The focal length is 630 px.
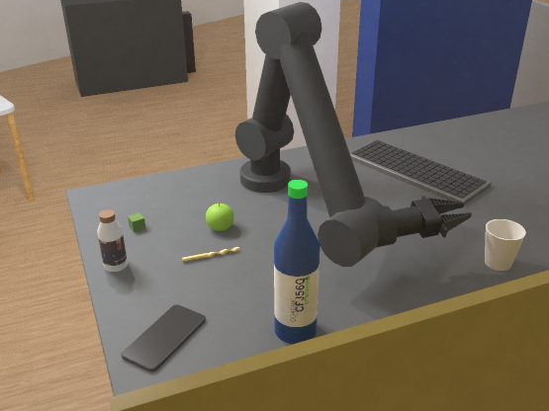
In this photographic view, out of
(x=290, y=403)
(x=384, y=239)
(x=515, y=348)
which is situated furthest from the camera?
(x=384, y=239)

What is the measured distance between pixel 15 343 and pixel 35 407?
309 mm

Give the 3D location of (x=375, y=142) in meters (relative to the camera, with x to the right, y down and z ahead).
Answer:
(0.281, -0.175, 1.751)

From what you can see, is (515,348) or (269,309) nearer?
(515,348)

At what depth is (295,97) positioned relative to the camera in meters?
1.28

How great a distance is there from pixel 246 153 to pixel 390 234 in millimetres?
485

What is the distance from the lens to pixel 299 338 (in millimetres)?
1093

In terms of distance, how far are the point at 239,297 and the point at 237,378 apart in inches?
22.43

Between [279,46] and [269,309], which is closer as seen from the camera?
[269,309]

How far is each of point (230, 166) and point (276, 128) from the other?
9.16 inches

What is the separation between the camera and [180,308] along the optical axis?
3.838 feet

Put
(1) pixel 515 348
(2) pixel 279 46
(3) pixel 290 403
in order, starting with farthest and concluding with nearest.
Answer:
(2) pixel 279 46
(1) pixel 515 348
(3) pixel 290 403

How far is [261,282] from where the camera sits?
1.25 meters

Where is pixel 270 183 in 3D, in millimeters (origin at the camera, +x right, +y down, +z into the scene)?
(-10, -54, 1533)

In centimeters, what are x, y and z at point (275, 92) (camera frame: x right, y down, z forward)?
(0.2, -25.4, 141.4)

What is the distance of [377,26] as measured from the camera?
2.19m

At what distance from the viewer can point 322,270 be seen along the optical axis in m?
1.28

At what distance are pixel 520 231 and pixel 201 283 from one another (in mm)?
649

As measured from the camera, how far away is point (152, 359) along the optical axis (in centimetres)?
106.0

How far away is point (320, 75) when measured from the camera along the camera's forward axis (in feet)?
4.22

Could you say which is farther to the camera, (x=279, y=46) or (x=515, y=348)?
(x=279, y=46)

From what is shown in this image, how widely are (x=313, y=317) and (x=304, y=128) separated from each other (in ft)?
1.28

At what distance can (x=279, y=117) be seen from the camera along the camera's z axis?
1.46 metres
